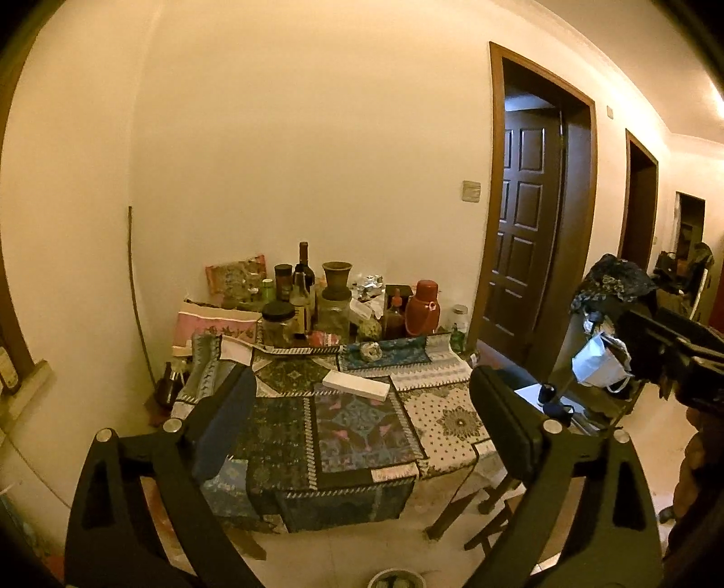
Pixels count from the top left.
camera to the red thermos seen at (421, 308) distance pls
Give it in m. Answer in a sentence.
It's about 0.780 metres away.
Work out how far the crumpled wrapper ball seen at (369, 349) is from the camera's viewpoint. Give it in m. Answer in a sentence.
I'd say 0.736 metres.
From this vantage point, how far off is the table seen at (444, 425)? Give it in m. Tell me briefly.
Looks like 0.516 metres.
nearer the camera? the long white box seen at (355, 385) or pixel (304, 453)
Tell me briefly.
pixel (304, 453)
